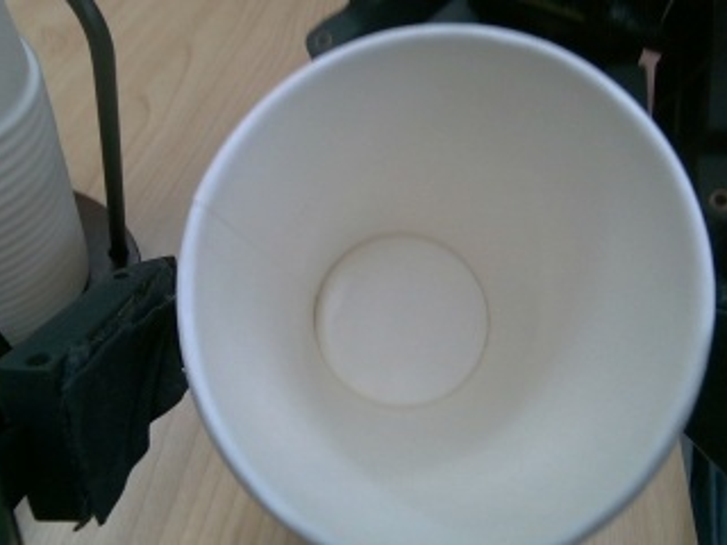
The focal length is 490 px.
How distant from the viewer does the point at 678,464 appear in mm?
261

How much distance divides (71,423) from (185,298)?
0.021 meters

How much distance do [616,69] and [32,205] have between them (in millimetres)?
170

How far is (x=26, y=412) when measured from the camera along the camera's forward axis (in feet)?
0.197

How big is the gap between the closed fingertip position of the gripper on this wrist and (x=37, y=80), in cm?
12.0

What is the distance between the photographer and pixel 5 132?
12.7 centimetres

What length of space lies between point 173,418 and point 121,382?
0.470 feet

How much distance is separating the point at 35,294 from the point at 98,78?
8.2 cm

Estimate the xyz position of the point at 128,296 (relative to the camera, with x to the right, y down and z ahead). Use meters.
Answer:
(-0.036, 0.004, 0.075)

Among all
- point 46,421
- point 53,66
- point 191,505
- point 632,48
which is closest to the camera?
point 46,421

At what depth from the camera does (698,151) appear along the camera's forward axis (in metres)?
0.118

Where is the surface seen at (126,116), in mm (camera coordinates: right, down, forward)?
(-138, -90, 282)

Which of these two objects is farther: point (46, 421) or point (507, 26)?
point (507, 26)

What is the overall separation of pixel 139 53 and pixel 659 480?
39.2cm

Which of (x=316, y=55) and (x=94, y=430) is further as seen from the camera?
(x=316, y=55)

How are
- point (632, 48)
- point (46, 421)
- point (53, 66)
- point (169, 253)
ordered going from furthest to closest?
point (53, 66) > point (169, 253) > point (632, 48) > point (46, 421)

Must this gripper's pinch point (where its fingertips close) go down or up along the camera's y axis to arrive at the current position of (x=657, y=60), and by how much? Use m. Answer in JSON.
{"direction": "up", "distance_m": 0.063}

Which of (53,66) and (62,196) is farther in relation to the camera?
(53,66)

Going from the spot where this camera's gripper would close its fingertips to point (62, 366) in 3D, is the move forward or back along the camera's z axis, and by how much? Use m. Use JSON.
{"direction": "back", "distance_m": 0.053}

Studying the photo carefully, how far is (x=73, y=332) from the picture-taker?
0.216ft

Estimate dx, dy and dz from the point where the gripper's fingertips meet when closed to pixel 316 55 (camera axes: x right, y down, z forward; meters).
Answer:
(-0.020, -0.068, 0.022)

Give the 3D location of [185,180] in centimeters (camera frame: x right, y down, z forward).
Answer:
(-9.8, -5.1, 26.8)

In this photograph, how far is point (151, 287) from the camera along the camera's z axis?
80 millimetres

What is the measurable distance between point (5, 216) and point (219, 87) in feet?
0.670

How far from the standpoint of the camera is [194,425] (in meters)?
0.201

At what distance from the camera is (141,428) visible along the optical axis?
7.6cm

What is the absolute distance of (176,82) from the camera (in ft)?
1.017
